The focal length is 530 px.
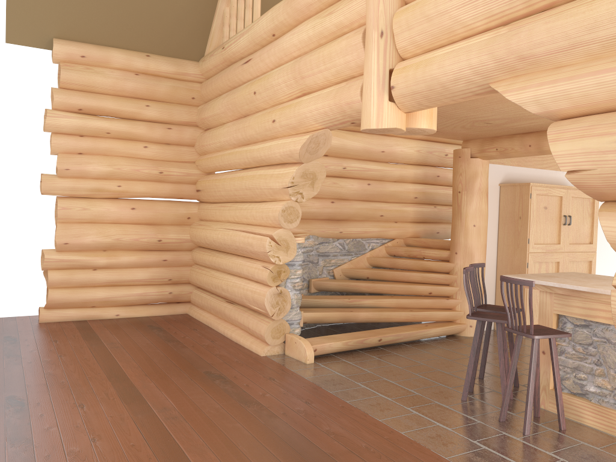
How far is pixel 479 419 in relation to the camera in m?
4.85

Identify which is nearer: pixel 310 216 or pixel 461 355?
pixel 461 355

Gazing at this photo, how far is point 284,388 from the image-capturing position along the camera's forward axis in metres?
5.53

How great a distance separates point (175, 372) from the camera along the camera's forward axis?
5983 millimetres

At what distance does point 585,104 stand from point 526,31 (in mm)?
648

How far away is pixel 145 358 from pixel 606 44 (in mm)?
5666

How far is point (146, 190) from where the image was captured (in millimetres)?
8972

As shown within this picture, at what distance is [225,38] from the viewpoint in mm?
8664

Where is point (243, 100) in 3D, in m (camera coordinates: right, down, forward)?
(-0.91, -1.82, 7.47)

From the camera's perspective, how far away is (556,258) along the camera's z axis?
339 inches

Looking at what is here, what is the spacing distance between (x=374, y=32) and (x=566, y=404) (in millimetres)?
3837

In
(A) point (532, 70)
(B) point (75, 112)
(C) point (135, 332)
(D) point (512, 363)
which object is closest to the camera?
(A) point (532, 70)

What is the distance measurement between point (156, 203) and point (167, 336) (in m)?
2.55

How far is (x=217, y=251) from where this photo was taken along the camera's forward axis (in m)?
8.57

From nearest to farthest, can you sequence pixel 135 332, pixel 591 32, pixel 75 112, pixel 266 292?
pixel 591 32
pixel 266 292
pixel 135 332
pixel 75 112

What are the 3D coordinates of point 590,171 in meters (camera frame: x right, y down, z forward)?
(1.59, -0.34, 3.00)

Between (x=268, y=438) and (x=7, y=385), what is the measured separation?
2.91m

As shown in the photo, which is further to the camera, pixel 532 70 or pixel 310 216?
pixel 310 216

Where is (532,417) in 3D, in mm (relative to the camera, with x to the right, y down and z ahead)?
(2079, 1729, 4937)

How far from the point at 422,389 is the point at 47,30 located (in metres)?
7.37

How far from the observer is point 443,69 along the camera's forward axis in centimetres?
406

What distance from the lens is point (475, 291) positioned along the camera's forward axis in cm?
590

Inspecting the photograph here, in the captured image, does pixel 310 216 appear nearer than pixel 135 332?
No
